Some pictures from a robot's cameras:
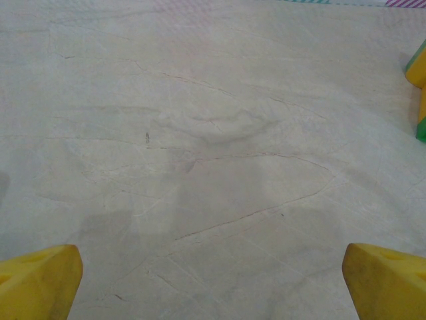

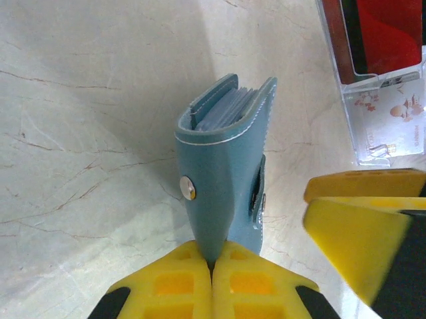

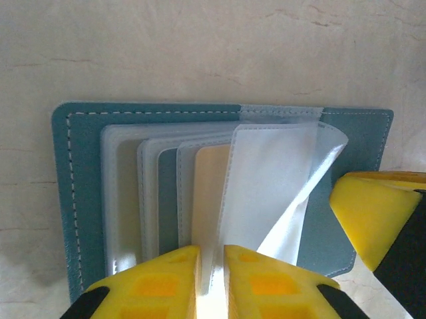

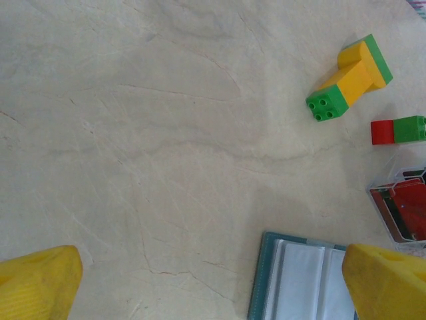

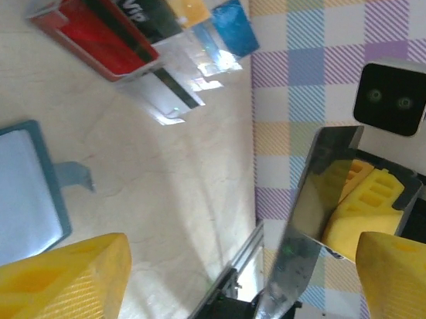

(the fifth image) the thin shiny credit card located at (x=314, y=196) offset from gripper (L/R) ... Right 1 inch.
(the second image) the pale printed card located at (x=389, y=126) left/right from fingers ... Right 7 inches.
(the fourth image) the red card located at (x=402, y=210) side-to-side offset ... Right 10 inches.
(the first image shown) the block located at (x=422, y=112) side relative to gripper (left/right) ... Right.
